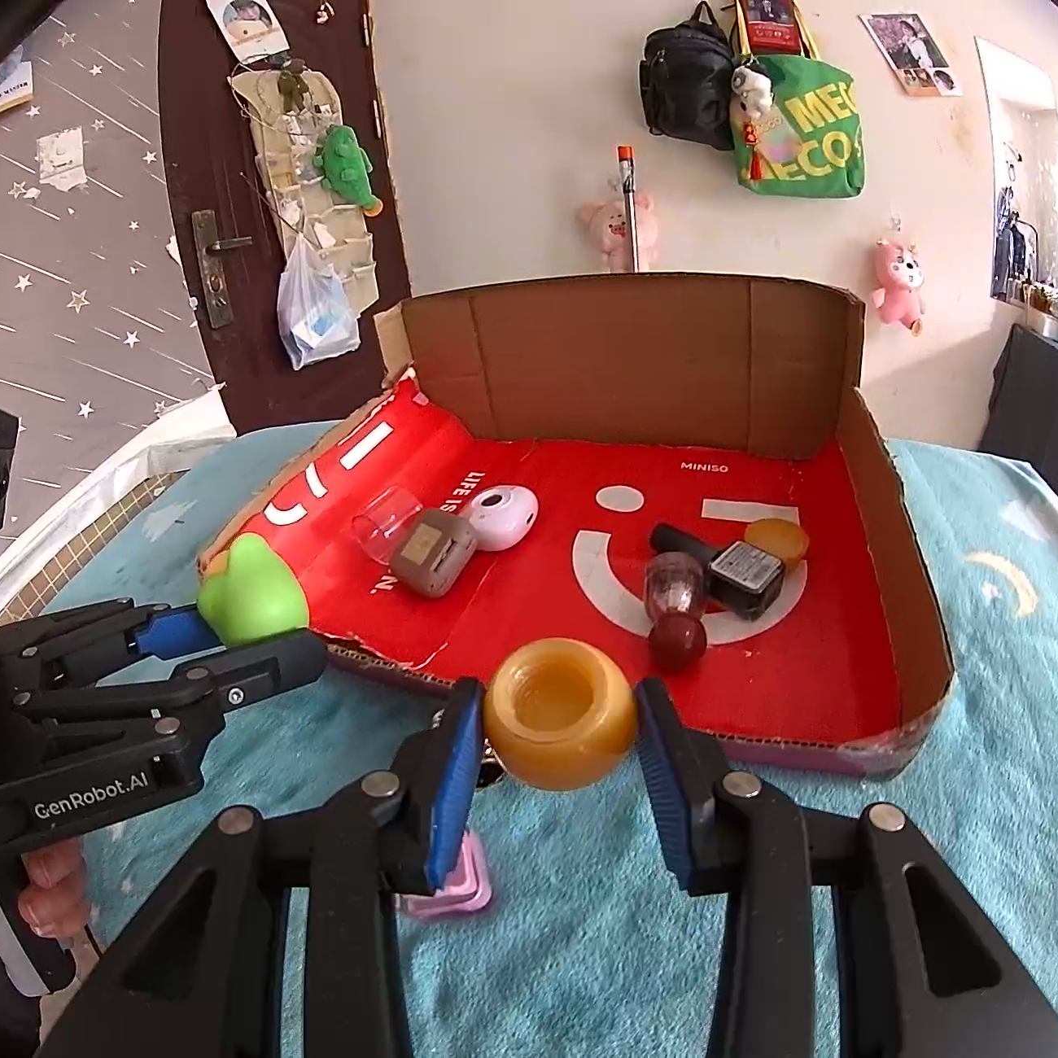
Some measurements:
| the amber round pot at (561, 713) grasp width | 3.3 centimetres |
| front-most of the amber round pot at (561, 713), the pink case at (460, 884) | the amber round pot |
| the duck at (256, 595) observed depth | 14.1 centimetres |
